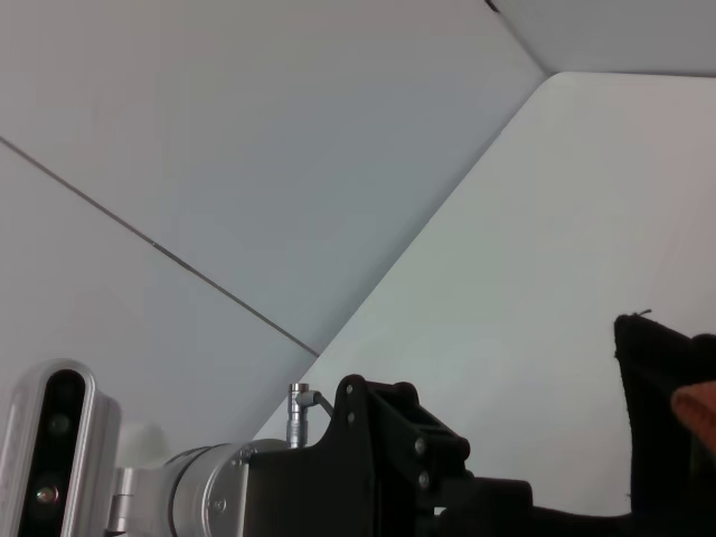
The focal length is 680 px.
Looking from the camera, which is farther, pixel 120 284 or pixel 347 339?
pixel 347 339

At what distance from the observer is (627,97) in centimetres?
64.6

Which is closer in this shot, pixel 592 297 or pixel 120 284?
pixel 592 297

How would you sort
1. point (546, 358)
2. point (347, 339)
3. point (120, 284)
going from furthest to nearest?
1. point (347, 339)
2. point (120, 284)
3. point (546, 358)

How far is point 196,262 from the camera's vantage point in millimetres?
667

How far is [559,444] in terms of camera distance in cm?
46.8

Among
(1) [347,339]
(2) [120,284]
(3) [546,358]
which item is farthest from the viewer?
(1) [347,339]

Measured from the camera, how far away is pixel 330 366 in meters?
0.74

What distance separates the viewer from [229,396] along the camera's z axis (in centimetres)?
72.9

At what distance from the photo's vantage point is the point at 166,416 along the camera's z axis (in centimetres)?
70.9

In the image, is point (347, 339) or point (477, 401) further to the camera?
point (347, 339)

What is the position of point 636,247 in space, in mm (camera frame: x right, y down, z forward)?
(207, -17, 524)

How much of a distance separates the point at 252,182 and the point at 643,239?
0.36 metres

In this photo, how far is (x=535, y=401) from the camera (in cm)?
50.6

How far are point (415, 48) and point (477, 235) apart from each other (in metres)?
0.20

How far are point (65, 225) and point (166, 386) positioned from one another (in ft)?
0.63

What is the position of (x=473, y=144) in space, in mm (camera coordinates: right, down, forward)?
(119, -139, 750)

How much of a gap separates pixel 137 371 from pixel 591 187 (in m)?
0.47

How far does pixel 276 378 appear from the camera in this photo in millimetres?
745

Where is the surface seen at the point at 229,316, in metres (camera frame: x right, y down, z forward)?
(-0.140, 0.048, 0.699)

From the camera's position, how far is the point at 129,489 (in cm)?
29.3

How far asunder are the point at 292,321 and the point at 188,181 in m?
0.19

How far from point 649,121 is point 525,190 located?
0.418 ft
